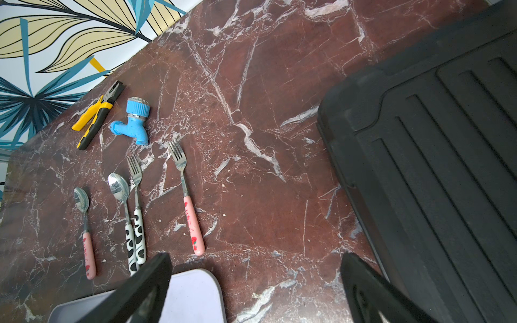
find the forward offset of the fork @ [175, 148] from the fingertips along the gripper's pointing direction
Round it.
9 in

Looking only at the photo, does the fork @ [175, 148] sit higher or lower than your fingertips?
Higher

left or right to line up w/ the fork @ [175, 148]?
Left

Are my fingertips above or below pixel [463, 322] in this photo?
Above

